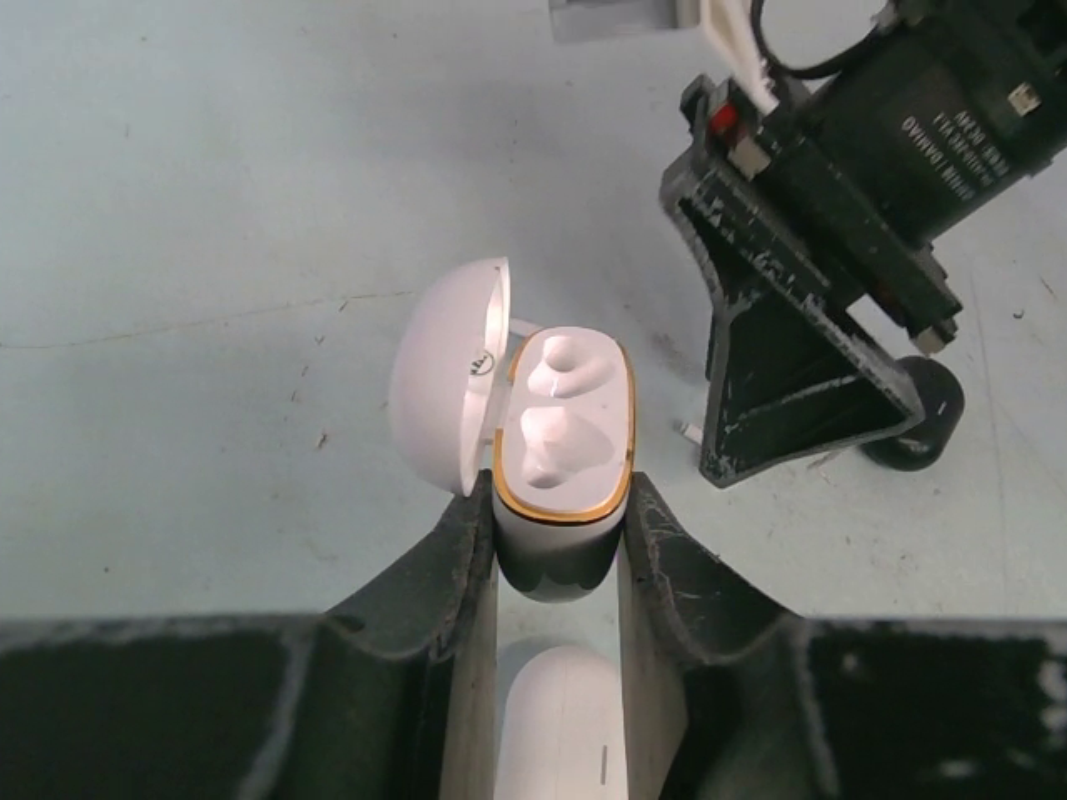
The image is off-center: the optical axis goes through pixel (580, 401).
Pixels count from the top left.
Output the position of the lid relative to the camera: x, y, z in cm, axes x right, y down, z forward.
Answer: (-2.0, -1.0, 11.1)
